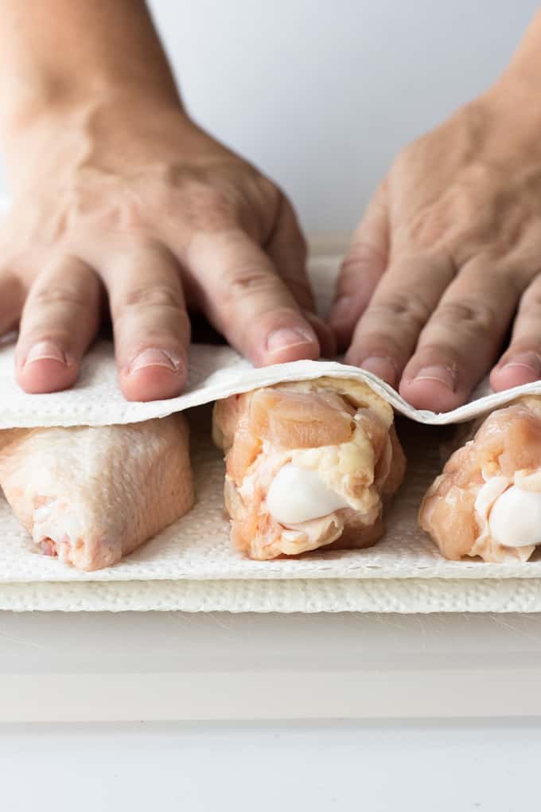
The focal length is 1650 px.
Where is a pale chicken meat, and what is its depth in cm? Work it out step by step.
Position in the image: (307, 465)
Edges: (226, 509), (391, 421)
Size in the image = √((391 - 226)² + (509 - 421)²) = 187 px
Real size ≈ 4.3 cm
Distance from the camera = focal length × real size / size in the image = 1650 × 4.3 / 187 = 37.9 cm
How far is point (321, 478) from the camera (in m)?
0.372
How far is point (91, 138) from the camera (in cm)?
52.9
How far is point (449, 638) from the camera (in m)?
0.383
